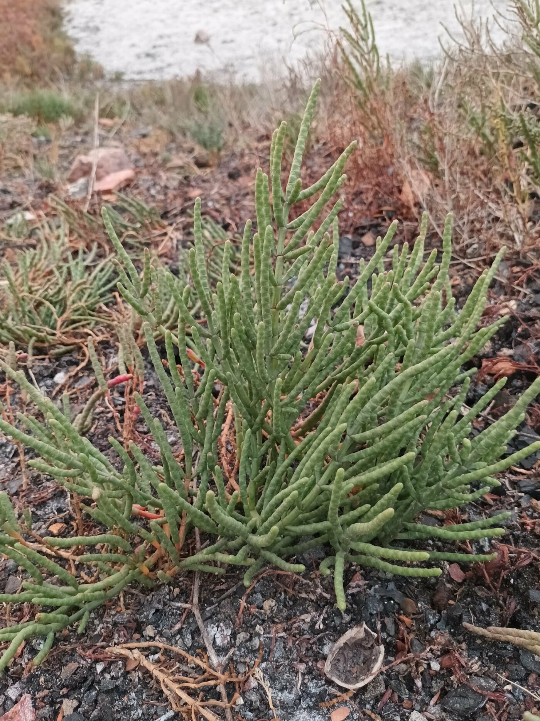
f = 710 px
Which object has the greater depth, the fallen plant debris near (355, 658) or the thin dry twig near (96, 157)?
The thin dry twig.
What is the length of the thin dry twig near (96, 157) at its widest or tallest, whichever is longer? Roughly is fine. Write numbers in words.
Eleven centimetres.
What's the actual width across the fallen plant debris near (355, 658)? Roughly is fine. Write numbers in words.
Two centimetres.
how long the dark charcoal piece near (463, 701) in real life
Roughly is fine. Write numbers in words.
Two centimetres.
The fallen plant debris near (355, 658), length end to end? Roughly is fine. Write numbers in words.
Four centimetres.
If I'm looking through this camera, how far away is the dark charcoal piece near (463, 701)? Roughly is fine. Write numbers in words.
Thirty centimetres.
